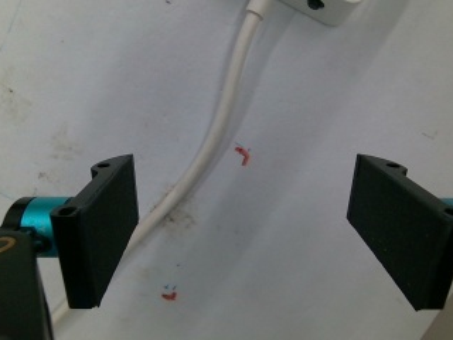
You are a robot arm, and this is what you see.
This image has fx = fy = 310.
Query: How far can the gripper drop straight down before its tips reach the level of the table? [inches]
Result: Around 2.5 in
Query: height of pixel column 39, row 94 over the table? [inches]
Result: Around 0.0 in
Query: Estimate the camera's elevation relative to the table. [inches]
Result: Around 6.9 in
